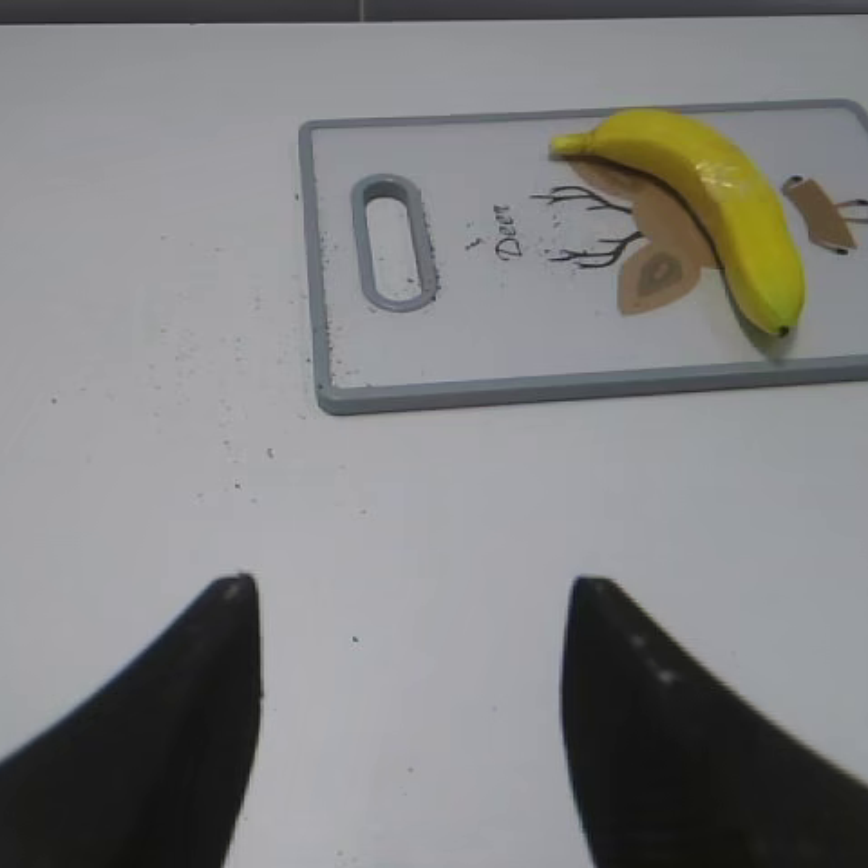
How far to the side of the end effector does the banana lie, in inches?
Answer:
Right 6 in
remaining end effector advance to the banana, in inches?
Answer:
Approx. 15 in
